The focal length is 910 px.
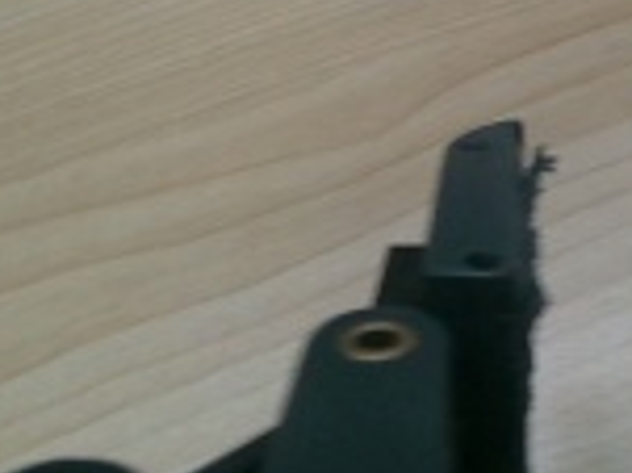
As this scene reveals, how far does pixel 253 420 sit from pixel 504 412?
0.317 feet

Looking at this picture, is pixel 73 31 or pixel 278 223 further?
pixel 73 31

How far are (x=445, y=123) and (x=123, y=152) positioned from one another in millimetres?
70

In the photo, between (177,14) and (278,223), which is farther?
(177,14)

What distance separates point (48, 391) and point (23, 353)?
0.034 feet

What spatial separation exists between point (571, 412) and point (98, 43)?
136mm

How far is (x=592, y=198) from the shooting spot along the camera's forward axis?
16.7 centimetres

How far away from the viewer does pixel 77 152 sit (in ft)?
0.687

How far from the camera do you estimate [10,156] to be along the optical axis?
0.214m

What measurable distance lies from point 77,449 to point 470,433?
116 millimetres

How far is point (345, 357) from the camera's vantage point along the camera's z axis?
0.239 feet

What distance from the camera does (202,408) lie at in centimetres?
17.7

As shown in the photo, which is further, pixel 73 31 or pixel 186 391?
pixel 73 31

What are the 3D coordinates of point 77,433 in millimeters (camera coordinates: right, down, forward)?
(-42, 35, 183)

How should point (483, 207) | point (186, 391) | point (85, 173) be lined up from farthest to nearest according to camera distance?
point (85, 173) > point (186, 391) > point (483, 207)

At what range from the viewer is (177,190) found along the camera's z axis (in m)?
0.197

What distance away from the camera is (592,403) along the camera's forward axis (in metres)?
0.154

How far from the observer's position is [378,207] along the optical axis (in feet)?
0.596

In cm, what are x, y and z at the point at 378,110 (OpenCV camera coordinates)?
(1.3, -2.6, 19.0)

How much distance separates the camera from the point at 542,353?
0.160 m

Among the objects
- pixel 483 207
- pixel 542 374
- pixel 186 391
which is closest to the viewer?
pixel 483 207

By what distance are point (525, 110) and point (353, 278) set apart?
4.8 centimetres

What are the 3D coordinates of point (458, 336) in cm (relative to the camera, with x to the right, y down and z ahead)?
(1.3, 0.9, 8.0)
